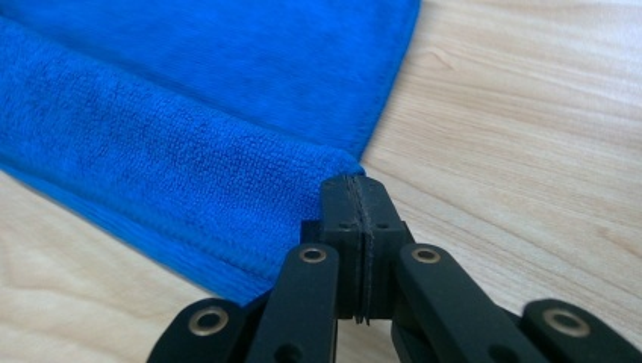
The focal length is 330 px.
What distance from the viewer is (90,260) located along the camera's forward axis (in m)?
0.126

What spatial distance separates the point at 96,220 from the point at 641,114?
0.216 m

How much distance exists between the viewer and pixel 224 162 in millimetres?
116

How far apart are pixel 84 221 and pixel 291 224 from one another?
8.4 cm

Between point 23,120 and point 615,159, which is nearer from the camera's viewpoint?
point 615,159

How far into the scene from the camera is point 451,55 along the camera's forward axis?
0.506ft

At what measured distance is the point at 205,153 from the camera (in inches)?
4.67

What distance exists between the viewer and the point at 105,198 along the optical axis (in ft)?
0.404

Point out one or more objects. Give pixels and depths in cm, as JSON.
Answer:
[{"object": "cloth", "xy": [188, 174], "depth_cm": 11.8}]

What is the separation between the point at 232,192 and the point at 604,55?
0.172 metres

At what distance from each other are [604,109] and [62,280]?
0.224 metres

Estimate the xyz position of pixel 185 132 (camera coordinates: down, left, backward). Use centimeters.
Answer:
(-1.8, 5.1, -12.4)

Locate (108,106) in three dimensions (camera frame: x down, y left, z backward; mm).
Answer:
(-31, 88, -135)

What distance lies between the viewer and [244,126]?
0.125 m

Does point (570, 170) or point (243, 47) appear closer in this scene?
point (570, 170)

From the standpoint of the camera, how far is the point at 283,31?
0.557 ft

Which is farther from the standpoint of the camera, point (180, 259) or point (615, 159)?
point (615, 159)

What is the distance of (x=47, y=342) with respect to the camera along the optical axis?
11.4 cm
